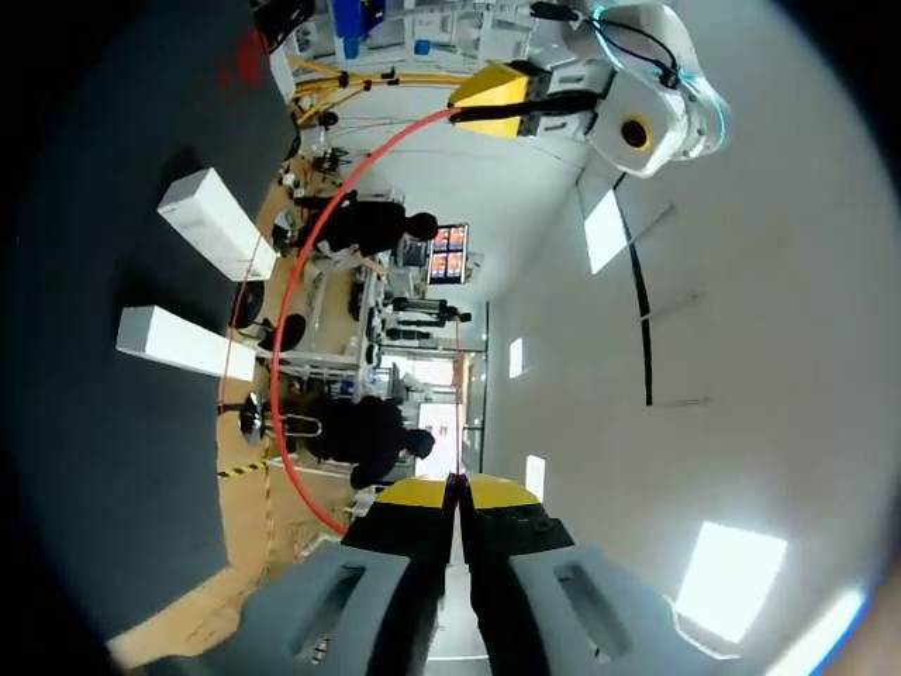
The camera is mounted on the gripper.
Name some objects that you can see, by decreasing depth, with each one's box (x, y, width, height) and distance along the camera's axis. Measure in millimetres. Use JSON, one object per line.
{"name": "wall-mounted monitor", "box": [429, 224, 38, 60], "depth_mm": 2636}
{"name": "metal stool", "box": [220, 393, 102, 52], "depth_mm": 1617}
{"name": "black office chair", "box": [258, 314, 49, 38], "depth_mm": 1161}
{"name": "black office chair", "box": [229, 280, 36, 50], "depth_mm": 1023}

